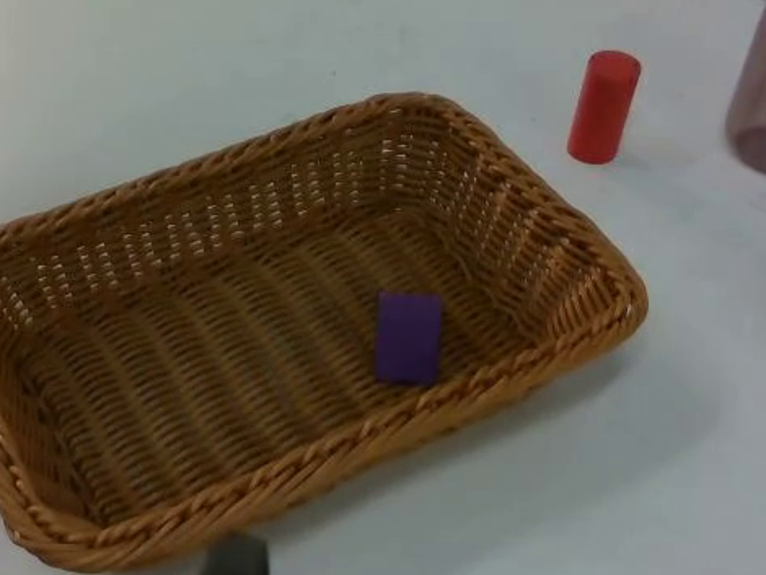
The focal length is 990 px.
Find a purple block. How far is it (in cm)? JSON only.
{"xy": [408, 334], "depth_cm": 46.9}
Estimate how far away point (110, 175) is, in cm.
60.2
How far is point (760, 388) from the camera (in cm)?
48.3
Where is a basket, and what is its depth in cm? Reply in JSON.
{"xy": [274, 152], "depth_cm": 52.1}
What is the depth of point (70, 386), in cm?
48.7
